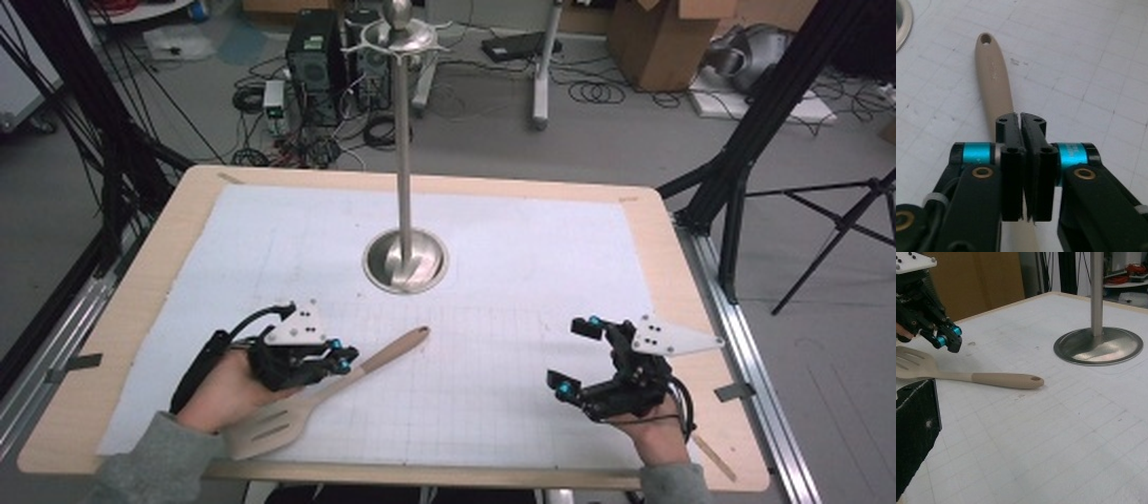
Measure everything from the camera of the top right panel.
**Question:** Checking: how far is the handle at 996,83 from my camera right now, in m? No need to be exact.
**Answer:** roughly 0.19 m

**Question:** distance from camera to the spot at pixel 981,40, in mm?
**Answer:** roughly 209 mm

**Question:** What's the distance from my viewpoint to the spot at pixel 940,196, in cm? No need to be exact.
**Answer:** roughly 6 cm

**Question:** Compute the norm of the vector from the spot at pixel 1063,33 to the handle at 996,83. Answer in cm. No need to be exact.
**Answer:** roughly 9 cm

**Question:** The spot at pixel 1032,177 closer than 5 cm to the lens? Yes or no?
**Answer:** no

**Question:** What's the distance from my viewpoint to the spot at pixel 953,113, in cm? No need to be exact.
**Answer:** roughly 18 cm

